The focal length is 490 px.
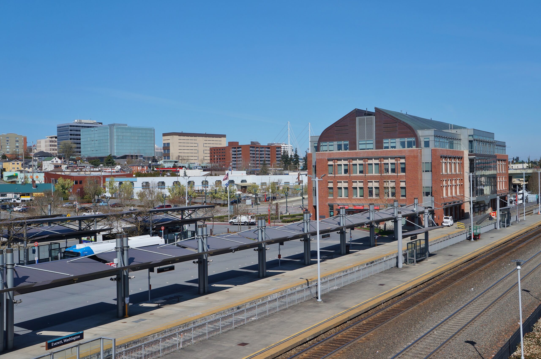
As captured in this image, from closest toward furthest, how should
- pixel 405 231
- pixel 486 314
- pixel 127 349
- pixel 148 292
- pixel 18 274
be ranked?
pixel 127 349
pixel 18 274
pixel 486 314
pixel 148 292
pixel 405 231

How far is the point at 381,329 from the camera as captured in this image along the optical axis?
79.5ft

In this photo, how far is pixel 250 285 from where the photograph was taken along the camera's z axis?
115ft

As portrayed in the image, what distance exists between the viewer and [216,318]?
22.7m

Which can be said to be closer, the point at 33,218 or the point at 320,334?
the point at 320,334

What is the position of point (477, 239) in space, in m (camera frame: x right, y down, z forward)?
(25.87, 7.51, 61.19)

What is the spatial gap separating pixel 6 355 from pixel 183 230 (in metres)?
38.6

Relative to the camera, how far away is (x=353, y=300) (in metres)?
29.5

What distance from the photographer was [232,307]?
89.4ft

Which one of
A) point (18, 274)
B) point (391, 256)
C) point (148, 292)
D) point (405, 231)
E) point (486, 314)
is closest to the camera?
point (18, 274)

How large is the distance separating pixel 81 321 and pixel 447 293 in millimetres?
22610

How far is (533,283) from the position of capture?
34.8 m

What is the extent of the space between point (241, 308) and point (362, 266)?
13.8 metres

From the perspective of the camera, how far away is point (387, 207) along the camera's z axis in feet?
234

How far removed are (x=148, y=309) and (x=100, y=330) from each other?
15.2ft

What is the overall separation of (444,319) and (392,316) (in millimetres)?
2667

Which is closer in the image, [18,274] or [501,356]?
[501,356]

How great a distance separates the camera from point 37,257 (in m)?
43.6

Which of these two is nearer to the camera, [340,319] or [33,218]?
[340,319]

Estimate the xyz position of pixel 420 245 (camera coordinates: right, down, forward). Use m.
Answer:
(13.58, 5.95, 44.38)

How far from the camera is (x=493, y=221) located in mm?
74188

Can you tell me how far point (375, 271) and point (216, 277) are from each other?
1249cm

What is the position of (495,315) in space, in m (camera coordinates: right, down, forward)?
(12.17, 7.39, 26.56)
